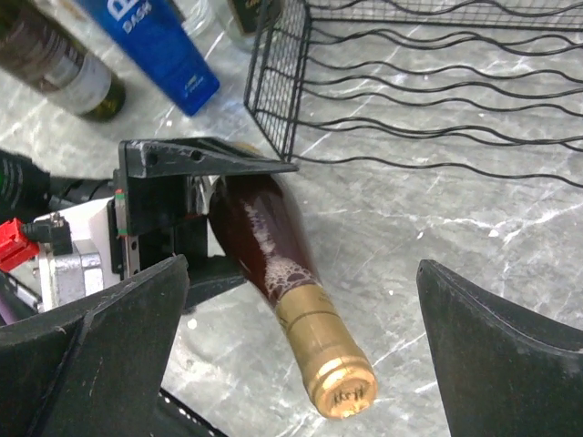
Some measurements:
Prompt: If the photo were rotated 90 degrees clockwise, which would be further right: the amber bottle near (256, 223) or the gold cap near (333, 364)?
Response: the amber bottle

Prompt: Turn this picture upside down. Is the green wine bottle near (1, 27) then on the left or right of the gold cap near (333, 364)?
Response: right

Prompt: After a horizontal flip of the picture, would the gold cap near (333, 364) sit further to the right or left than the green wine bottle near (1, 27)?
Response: left

